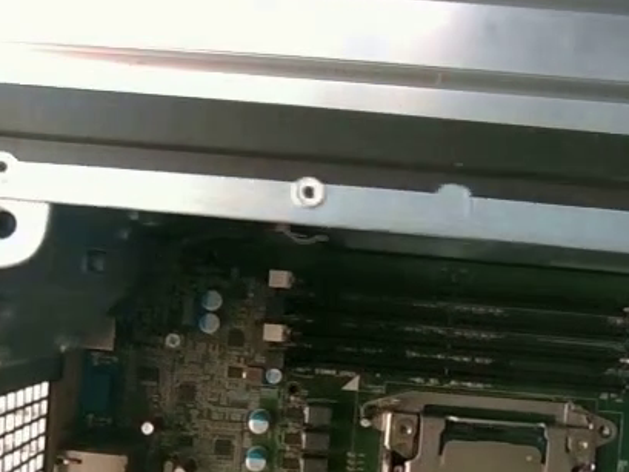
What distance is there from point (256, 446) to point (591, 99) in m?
0.216

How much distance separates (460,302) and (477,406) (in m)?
0.043

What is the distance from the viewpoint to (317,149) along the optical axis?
100 millimetres

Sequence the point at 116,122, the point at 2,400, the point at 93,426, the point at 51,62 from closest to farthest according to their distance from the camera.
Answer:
the point at 116,122 → the point at 2,400 → the point at 93,426 → the point at 51,62

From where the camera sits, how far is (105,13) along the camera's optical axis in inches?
11.20

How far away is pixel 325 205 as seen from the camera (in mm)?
100

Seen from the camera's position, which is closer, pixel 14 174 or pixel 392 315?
pixel 14 174

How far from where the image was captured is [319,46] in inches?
11.27

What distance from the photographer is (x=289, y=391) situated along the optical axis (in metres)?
0.246

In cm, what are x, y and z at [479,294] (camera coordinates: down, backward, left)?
(2.4, -25.1, -6.7)

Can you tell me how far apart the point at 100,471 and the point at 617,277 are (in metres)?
0.218

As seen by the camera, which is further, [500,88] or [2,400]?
[500,88]

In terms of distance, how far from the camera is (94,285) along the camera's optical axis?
16.8 cm

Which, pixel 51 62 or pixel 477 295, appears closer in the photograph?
pixel 477 295

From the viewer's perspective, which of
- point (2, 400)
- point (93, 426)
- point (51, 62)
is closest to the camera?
point (2, 400)

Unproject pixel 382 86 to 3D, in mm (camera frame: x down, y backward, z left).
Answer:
(-68, -288, -31)

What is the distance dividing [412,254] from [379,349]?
0.041 metres

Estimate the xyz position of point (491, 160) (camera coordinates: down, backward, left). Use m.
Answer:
(-0.012, -0.100, -0.028)

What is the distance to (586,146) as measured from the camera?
0.330ft

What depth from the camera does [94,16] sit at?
0.284 m

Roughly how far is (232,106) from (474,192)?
0.042m

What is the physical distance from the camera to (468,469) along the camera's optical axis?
237 millimetres

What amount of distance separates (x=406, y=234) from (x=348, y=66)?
7.87 inches
